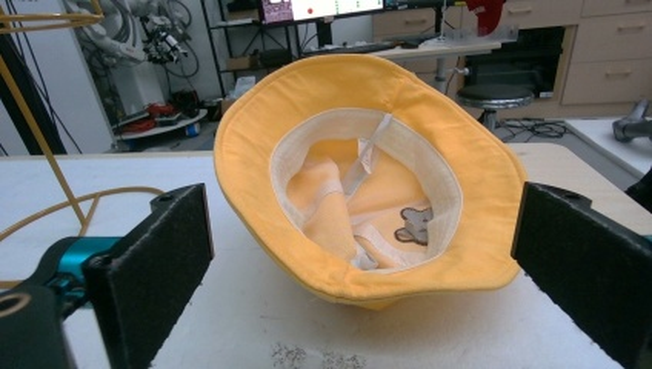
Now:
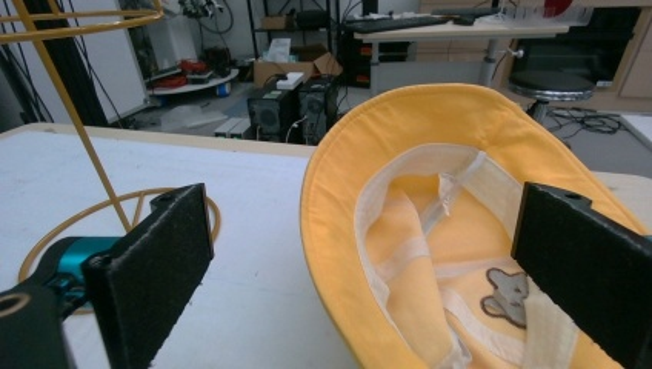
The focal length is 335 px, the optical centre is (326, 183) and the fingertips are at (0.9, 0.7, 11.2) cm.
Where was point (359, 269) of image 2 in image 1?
[270, 192]
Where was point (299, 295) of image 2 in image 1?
[239, 249]
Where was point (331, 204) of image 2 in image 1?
[246, 144]
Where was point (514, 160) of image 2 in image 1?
[415, 118]
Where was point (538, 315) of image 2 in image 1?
[435, 229]
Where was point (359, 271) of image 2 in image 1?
[270, 194]
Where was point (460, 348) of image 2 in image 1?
[366, 257]
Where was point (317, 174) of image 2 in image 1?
[232, 122]
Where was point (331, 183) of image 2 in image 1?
[246, 130]
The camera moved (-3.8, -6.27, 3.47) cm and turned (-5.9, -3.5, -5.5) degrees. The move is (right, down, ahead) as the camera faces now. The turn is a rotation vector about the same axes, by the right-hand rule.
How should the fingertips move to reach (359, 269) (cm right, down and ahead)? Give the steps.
Same point in image 1: (270, 192)
Lens distortion: small
With the camera's turn undone = (270, 192) rotated by (5.9, 3.5, 5.5) degrees = (292, 153)
Shift in y = 153 - 269 = -116 px
Pixels from centre = 153 - 183 = -30 px
Depth = (focal length * move down - pixels from centre * move ahead) / shift = (335 * (-6.27) - (-30) * 3.47) / (-116) = (-2100.45 - (-104.1)) / (-116) = -1996.35 / (-116) = 17.2 cm
Right of the camera = (x - centre x) * depth / focal length = (359 - 326) * 17.2 / 335 = 1.7 cm
Down from the camera = (y - centre y) * depth / focal length = (269 - 183) * 17.2 / 335 = 4.4 cm
From the fingertips = (right, down, depth) - fingertips = (1.7, 4.4, 17.2) - (0.9, 0.7, 11.2) = (0.8, 3.7, 6.0) cm
Between the fingers? no
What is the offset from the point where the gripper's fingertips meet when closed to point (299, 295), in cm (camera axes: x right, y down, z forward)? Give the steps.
Same point in image 1: (239, 249)
Lens distortion: small
With the camera's turn undone = (239, 249) rotated by (5.9, 3.5, 5.5) degrees = (257, 206)
Shift in y = 206 - 295 = -89 px
Pixels from centre = 206 - 183 = 23 px
Depth = (focal length * move down - pixels from centre * move ahead) / shift = (335 * (-6.27) - 23 * 3.47) / (-89) = (-2100.45 - 79.81) / (-89) = -2180.26 / (-89) = 24.5 cm
Right of the camera = (x - centre x) * depth / focal length = (299 - 326) * 24.5 / 335 = -2.0 cm
Down from the camera = (y - centre y) * depth / focal length = (295 - 183) * 24.5 / 335 = 8.2 cm
From the fingertips = (right, down, depth) - fingertips = (-2.0, 8.2, 24.5) - (0.9, 0.7, 11.2) = (-2.9, 7.5, 13.3) cm
Between the fingers? no
